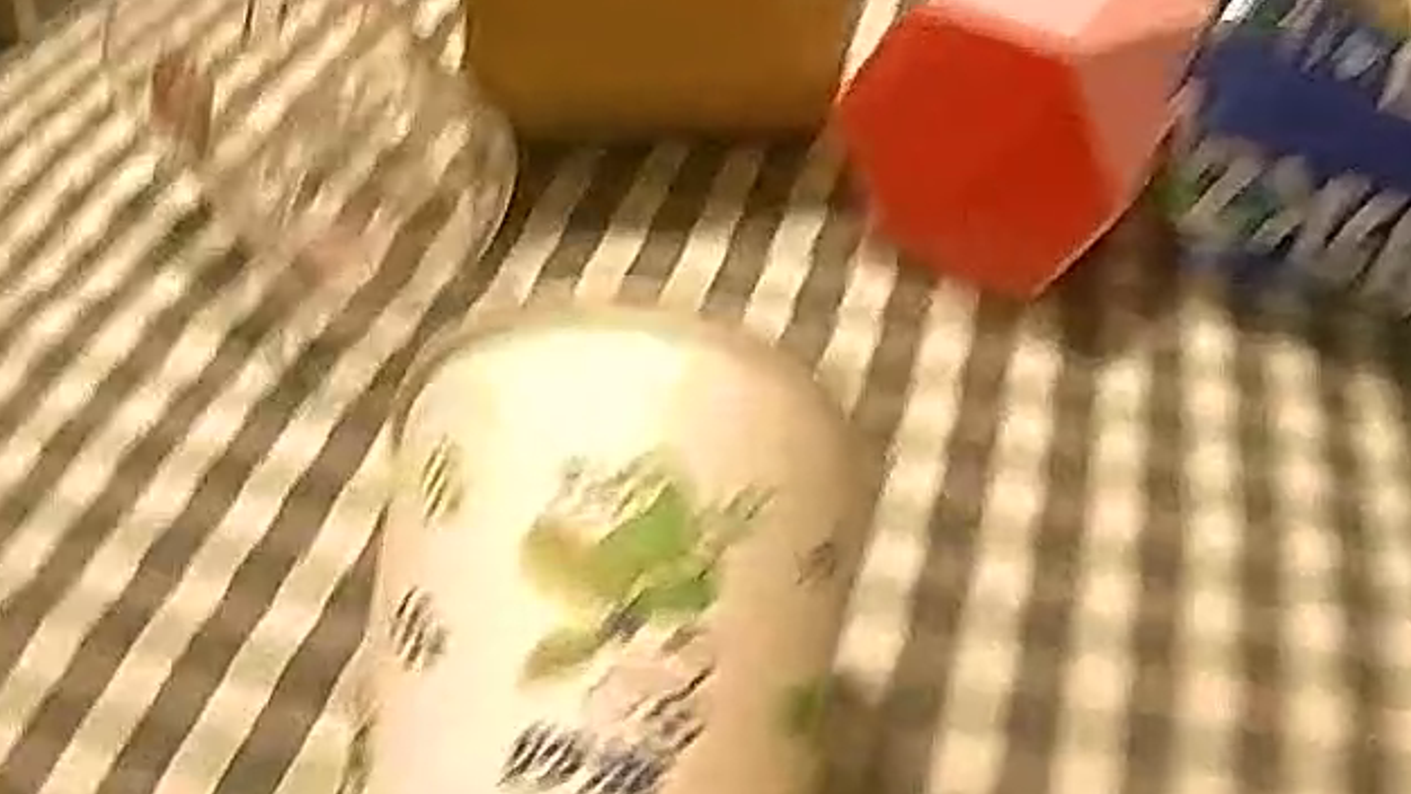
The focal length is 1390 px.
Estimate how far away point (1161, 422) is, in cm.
26.8
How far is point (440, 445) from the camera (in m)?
0.165
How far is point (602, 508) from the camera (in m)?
0.155
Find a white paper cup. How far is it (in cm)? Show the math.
Pixel: (623, 522)
Edges: (369, 646), (823, 717)
Span in pixels = sqrt((823 - 369)**2 + (717 - 646)**2) = 460 px
Real span ~ 5.3 cm
Distance from the camera = focal length * real span / span in pixels = 1390 * 5.3 / 460 = 16.0 cm
